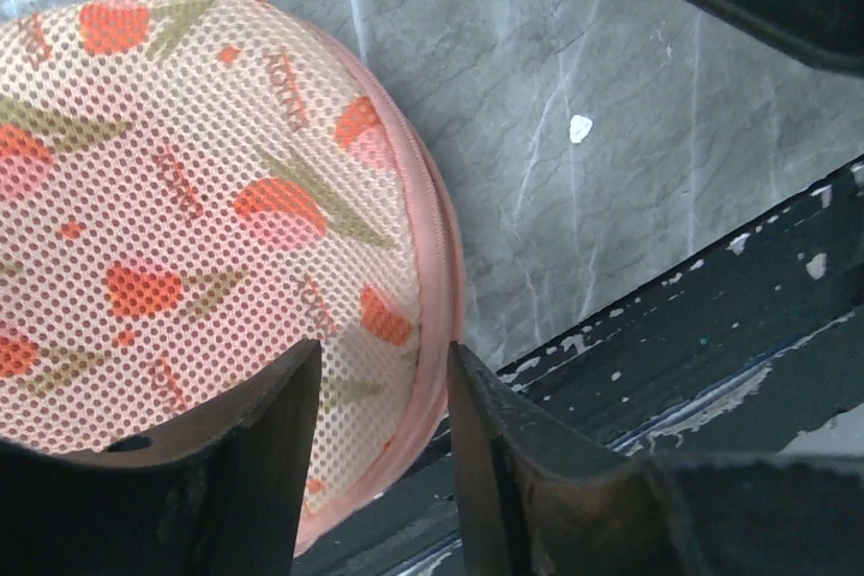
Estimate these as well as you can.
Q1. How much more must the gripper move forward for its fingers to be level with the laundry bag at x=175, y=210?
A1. 3.6 cm

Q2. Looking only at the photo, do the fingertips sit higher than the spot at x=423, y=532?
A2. yes

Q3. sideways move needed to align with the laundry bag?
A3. 6.4 cm left

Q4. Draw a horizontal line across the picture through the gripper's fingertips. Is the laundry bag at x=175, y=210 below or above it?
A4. above

